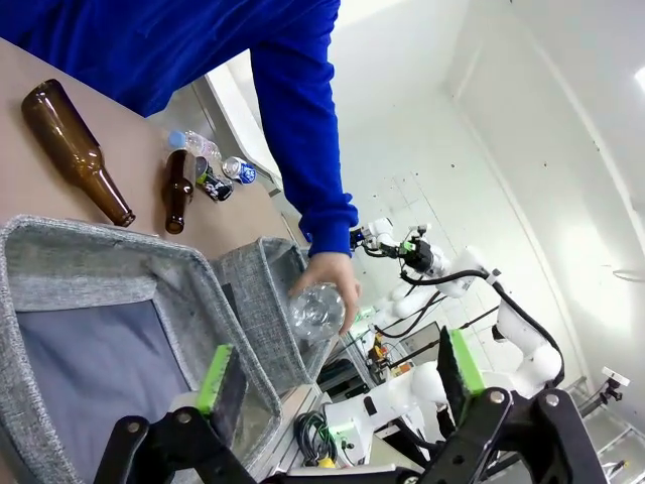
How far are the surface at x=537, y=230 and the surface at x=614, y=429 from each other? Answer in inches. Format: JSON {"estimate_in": 78.3}
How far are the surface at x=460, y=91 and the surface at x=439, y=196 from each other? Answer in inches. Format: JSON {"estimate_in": 40.3}
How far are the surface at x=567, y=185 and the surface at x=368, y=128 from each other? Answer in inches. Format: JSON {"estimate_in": 77.7}
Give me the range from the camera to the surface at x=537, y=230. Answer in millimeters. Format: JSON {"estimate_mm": 2999}
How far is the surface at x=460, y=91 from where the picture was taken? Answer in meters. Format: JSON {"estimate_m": 2.988}
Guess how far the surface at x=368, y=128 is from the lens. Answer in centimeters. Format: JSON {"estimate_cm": 346.8}
